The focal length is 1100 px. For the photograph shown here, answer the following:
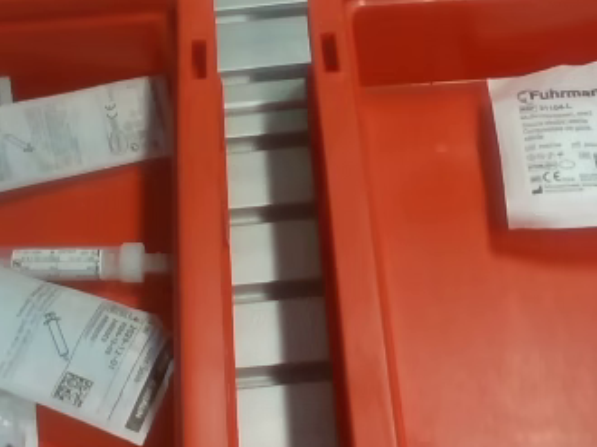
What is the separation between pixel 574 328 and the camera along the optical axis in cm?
48.1

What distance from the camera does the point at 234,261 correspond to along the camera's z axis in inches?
19.68

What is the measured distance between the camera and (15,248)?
49.3 cm

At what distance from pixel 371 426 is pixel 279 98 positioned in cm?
21.1

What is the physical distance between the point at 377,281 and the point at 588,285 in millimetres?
126

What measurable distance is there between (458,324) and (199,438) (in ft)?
0.482

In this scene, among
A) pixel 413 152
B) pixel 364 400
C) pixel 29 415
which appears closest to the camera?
pixel 364 400

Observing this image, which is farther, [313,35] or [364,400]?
[313,35]

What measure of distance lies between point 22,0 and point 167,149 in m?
0.095

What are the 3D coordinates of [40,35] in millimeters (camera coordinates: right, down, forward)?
(-117, -85, 494)

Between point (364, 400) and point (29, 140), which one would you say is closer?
point (364, 400)

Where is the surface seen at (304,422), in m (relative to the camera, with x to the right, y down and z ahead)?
(0.003, 0.083, 0.464)

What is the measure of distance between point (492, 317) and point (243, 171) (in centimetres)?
13.5

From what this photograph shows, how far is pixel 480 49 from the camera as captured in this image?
1.715 feet

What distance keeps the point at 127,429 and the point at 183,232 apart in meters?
0.083

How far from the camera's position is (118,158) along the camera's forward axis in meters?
0.515

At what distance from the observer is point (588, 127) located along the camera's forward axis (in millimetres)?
497

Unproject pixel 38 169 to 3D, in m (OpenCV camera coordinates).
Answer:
(-0.121, -0.025, 0.508)

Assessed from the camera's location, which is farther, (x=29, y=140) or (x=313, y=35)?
(x=29, y=140)

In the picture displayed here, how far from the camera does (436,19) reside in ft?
1.643

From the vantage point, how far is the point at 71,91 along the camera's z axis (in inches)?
20.87

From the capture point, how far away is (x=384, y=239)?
1.646ft

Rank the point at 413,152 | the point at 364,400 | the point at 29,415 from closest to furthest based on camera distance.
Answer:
1. the point at 364,400
2. the point at 29,415
3. the point at 413,152
